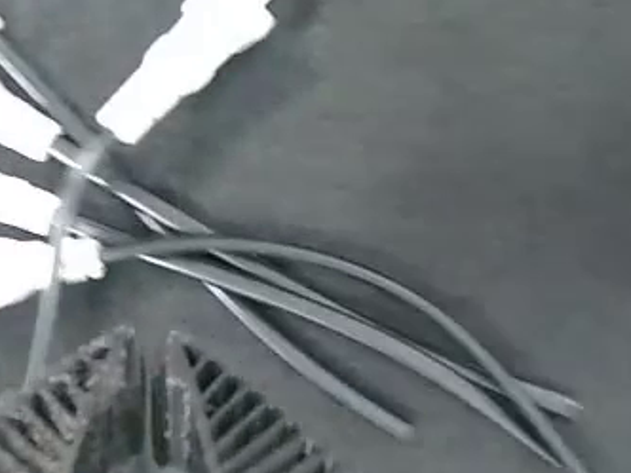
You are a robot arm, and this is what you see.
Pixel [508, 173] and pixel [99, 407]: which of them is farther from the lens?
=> pixel [508, 173]
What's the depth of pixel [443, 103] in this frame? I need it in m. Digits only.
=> 0.195
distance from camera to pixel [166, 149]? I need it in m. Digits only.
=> 0.194
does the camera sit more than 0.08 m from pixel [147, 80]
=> yes
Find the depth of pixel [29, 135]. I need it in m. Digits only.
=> 0.188
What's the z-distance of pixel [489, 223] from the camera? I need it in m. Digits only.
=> 0.196
